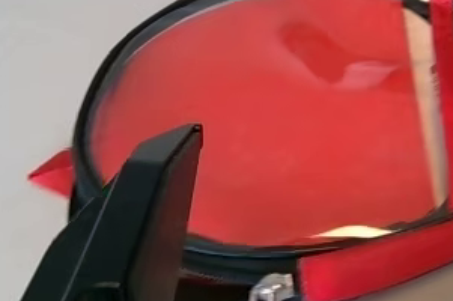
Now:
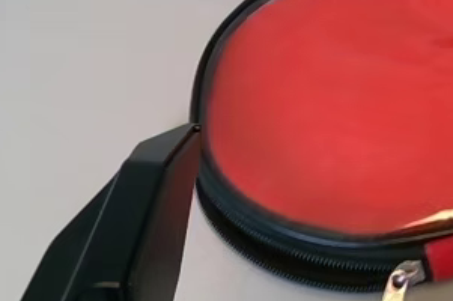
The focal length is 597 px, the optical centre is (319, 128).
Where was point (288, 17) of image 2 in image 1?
[206, 26]
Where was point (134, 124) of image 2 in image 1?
[33, 125]
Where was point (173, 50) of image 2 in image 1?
[88, 54]
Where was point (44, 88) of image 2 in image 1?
out of view
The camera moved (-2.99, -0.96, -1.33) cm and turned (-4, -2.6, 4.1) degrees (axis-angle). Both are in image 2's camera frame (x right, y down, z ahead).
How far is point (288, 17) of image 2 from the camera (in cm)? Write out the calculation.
In image 1: (206, 26)
Lens distortion: small
Corrected for the turn = (206, 26) rotated by (4, 2.6, -4.1) degrees = (224, -9)
Disparity in x = 224 - 288 = -64 px
Pixels from centre = 224 - 319 = -95 px
Depth = (focal length * move right - pixels from centre * move ahead) / disparity = (597 * (-2.99) - (-95) * (-1.33)) / (-64) = (-1785.03 - 126.35) / (-64) = -1911.38 / (-64) = 29.9 cm
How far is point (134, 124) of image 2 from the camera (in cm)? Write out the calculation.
In image 1: (33, 125)
Lens distortion: small
Corrected for the turn = (33, 125) rotated by (4, 2.6, -4.1) degrees = (64, 103)
Disparity in x = 64 - 134 = -70 px
Pixels from centre = 64 - 319 = -255 px
Depth = (focal length * move right - pixels from centre * move ahead) / disparity = (597 * (-2.99) - (-255) * (-1.33)) / (-70) = (-1785.03 - 339.15) / (-70) = -2124.18 / (-70) = 30.3 cm
